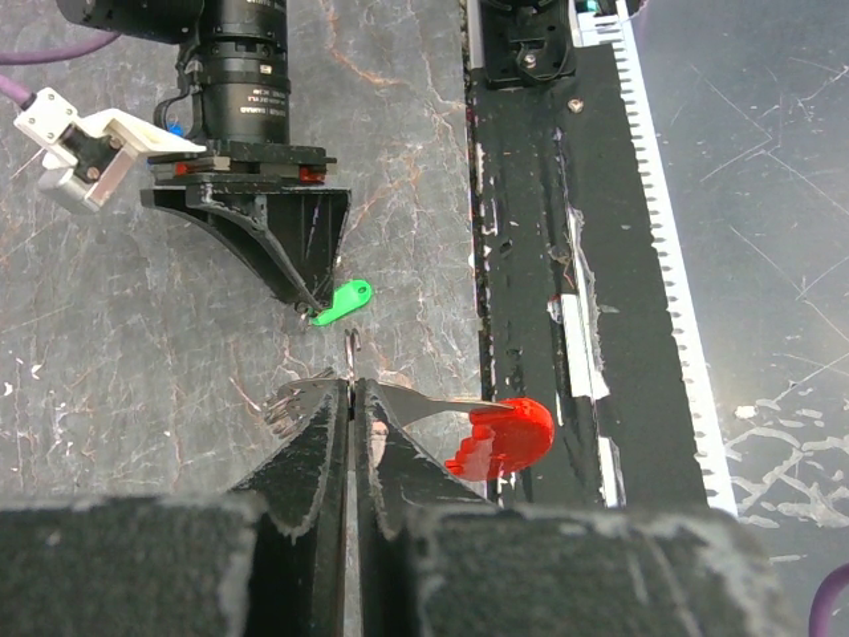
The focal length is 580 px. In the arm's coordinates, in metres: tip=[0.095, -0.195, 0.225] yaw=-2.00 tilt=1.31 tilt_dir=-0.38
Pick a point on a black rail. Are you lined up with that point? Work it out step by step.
Black rail: at (543, 264)
Spot straight below the gripper: (428, 496)
Gap right in the image ≈ 0.087 m
Gap up in the image ≈ 0.150 m
Image right, in the arm's axes = (cos(yaw), sin(yaw)) = (cos(-2.00), sin(-2.00)) = (-0.416, -0.909)
Image up, in the arm's axes = (-sin(yaw), cos(yaw)) = (0.909, -0.416)
Move = gap right * image right + gap up * image up = 0.087 * (-0.416, -0.909) + 0.150 * (0.909, -0.416) = (0.100, -0.141) m
Goal = tip + move = (0.095, -0.195) + (0.100, -0.141) = (0.195, -0.336) m
Length of the move = sqrt(0.100^2 + (-0.141)^2) = 0.173 m
Lined up (within 0.02 m)? 0.173 >= 0.02, so no
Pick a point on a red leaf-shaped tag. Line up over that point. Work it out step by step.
Red leaf-shaped tag: at (506, 437)
Spot straight below the gripper: (428, 496)
Gap right in the image ≈ 0.041 m
Gap up in the image ≈ -0.003 m
Image right, in the arm's axes = (cos(yaw), sin(yaw)) = (cos(-2.00), sin(-2.00)) = (-0.416, -0.909)
Image up, in the arm's axes = (-sin(yaw), cos(yaw)) = (0.909, -0.416)
Move = gap right * image right + gap up * image up = 0.041 * (-0.416, -0.909) + (-0.003) * (0.909, -0.416) = (-0.020, -0.036) m
Goal = tip + move = (0.095, -0.195) + (-0.020, -0.036) = (0.075, -0.231) m
Length of the move = sqrt((-0.020)^2 + (-0.036)^2) = 0.041 m
Lined up before the move (within 0.02 m)? 0.041 >= 0.02, so no
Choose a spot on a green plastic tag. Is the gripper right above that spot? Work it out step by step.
Green plastic tag: at (341, 299)
Spot straight below the gripper: (428, 496)
Gap right in the image ≈ -0.053 m
Gap up in the image ≈ 0.134 m
Image right, in the arm's axes = (cos(yaw), sin(yaw)) = (cos(-2.00), sin(-2.00)) = (-0.416, -0.909)
Image up, in the arm's axes = (-sin(yaw), cos(yaw)) = (0.909, -0.416)
Move = gap right * image right + gap up * image up = -0.053 * (-0.416, -0.909) + 0.134 * (0.909, -0.416) = (0.144, -0.008) m
Goal = tip + move = (0.095, -0.195) + (0.144, -0.008) = (0.239, -0.203) m
Length of the move = sqrt(0.144^2 + (-0.008)^2) = 0.144 m
Lined up (within 0.02 m)? 0.144 >= 0.02, so no
